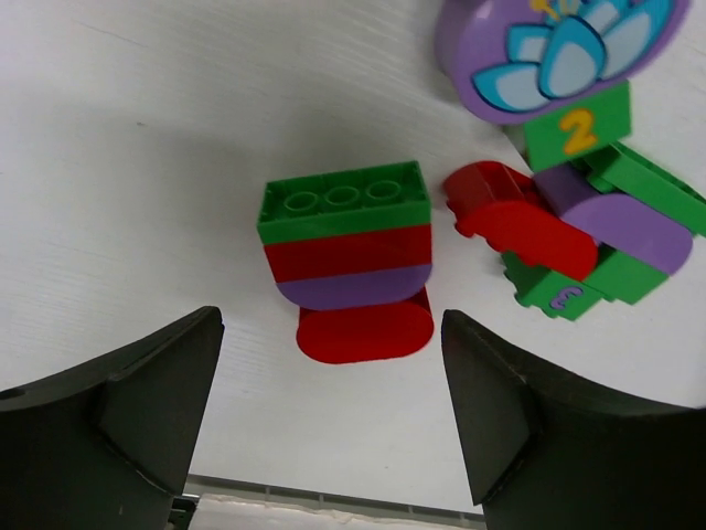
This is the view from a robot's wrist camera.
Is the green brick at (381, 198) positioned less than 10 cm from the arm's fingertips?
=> yep
